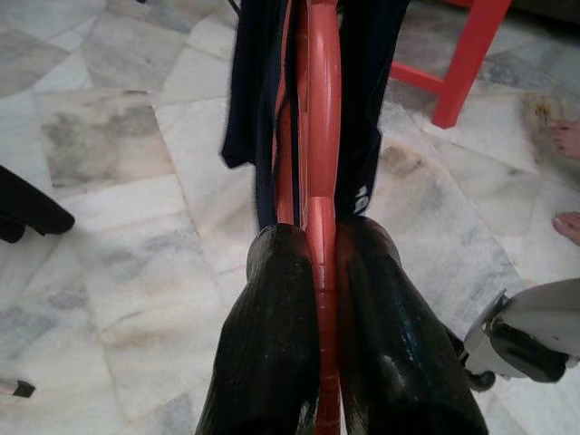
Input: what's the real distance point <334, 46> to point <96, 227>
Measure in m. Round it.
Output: around 0.95 m
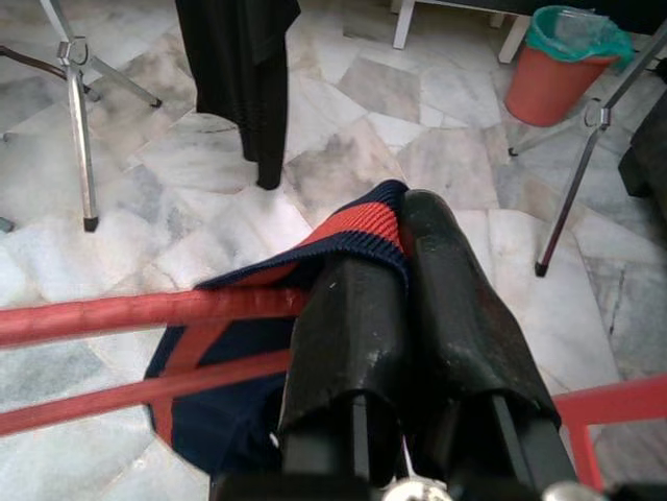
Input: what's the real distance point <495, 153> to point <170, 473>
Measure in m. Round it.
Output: around 1.13 m
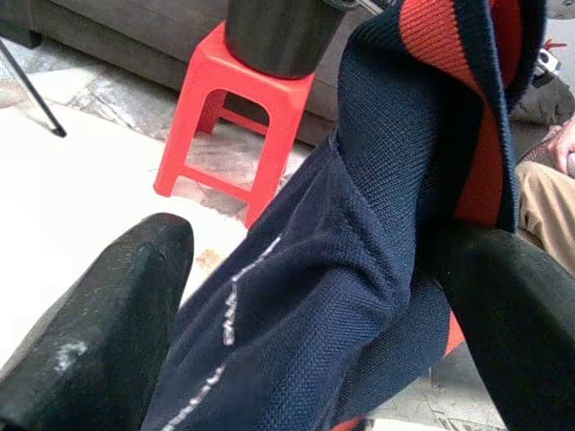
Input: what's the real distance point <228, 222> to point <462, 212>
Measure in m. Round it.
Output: around 0.99 m
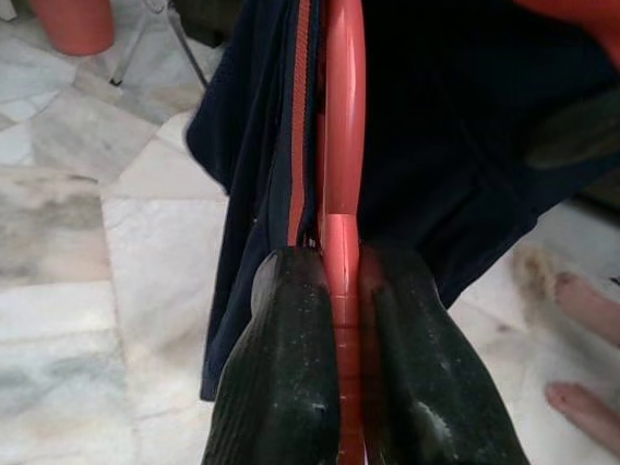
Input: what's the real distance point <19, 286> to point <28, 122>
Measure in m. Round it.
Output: around 0.50 m
